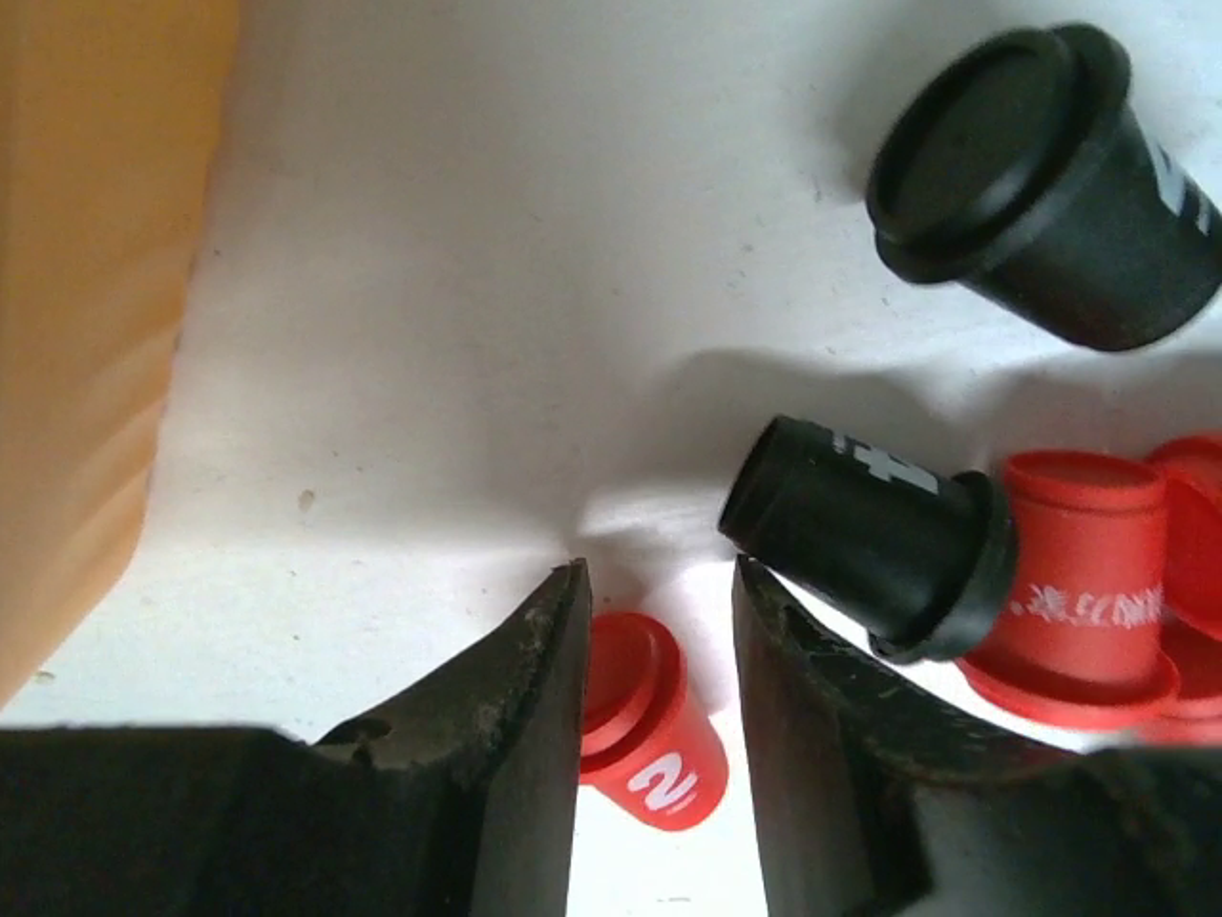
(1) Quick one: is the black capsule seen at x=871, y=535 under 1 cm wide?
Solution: no
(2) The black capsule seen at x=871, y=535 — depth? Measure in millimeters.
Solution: 120 mm
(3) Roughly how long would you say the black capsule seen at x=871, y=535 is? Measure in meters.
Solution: 0.047 m
